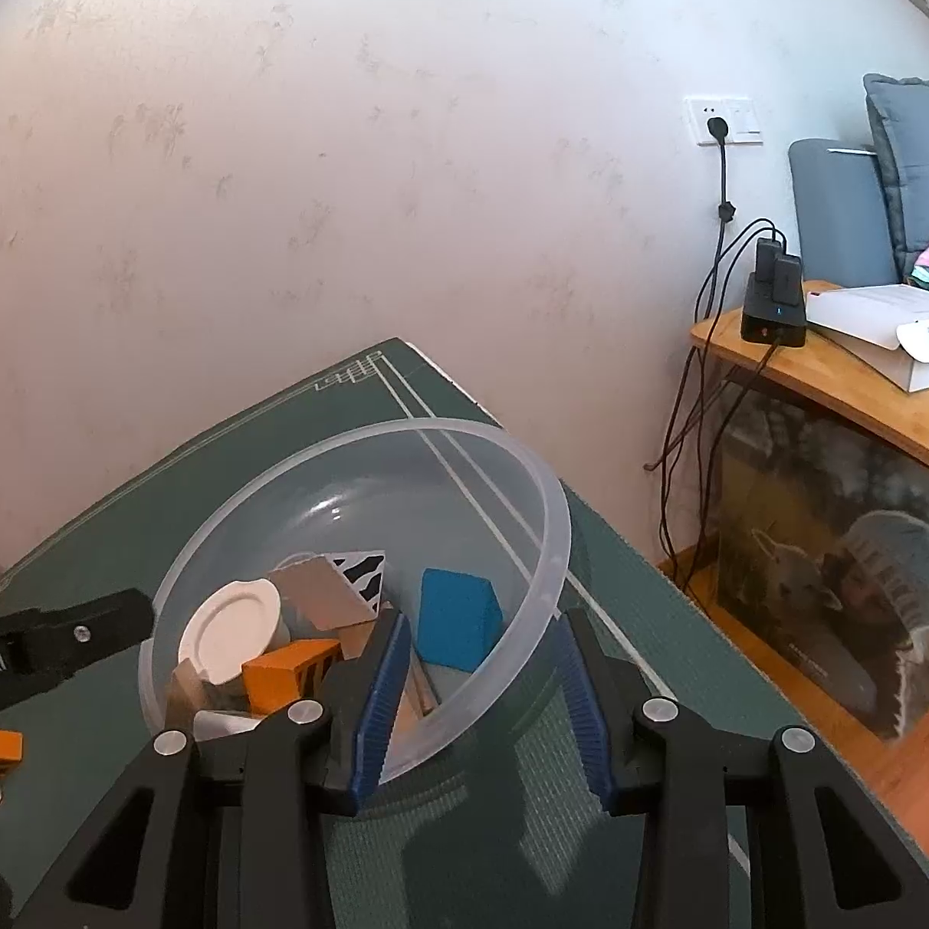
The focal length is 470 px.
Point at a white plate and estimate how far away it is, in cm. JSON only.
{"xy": [231, 630], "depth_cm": 19.6}
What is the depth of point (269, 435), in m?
0.423
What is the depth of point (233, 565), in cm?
24.9
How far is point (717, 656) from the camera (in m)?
0.149
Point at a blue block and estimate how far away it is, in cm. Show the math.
Location: (457, 622)
Edges: (455, 669), (466, 573)
Size in the image = √((466 - 455)² + (669 - 573)²) = 97 px
Physical size ≈ 3.7 cm
Depth = focal length · physical size / size in the image = 470 · 3.7 / 97 = 17.9 cm
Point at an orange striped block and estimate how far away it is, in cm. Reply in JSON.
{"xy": [289, 676], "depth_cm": 15.6}
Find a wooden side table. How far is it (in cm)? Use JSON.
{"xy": [891, 419], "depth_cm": 34.4}
